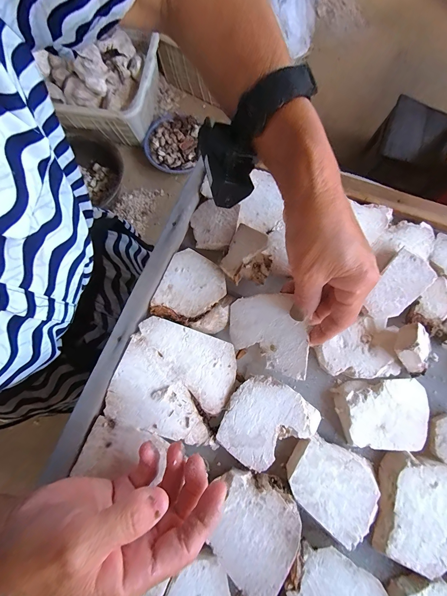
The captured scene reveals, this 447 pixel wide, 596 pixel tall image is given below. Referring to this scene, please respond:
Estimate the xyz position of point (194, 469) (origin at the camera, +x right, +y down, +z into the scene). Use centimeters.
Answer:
(-2.1, 12.3, 20.1)

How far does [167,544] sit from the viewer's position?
0.572 feet

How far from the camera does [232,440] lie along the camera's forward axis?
0.26 m

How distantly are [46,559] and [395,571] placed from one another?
0.897 feet

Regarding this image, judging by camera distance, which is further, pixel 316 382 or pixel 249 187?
pixel 316 382

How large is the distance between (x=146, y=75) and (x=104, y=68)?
0.16 metres

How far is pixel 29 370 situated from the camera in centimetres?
26.2

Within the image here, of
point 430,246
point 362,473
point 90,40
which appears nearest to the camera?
point 90,40

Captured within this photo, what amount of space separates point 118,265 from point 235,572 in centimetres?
34.3

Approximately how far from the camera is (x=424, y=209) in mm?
293

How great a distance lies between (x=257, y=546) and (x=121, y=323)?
0.731 feet

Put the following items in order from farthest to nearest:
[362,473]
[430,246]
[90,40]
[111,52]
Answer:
1. [111,52]
2. [430,246]
3. [362,473]
4. [90,40]

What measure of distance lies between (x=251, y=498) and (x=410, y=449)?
0.15 metres

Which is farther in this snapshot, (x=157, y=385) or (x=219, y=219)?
(x=219, y=219)

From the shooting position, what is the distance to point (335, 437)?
26.8 centimetres

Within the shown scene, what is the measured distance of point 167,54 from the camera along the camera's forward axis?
1248mm

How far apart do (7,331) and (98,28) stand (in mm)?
237

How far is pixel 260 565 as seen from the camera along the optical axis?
0.742 ft

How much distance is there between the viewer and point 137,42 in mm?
1227

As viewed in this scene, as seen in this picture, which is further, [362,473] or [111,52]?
[111,52]

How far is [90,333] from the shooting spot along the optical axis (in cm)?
34.9

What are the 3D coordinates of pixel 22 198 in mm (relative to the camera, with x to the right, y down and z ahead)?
(-132, -65, 184)

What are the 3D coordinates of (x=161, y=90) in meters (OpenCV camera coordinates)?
(-0.314, -1.055, 1.423)
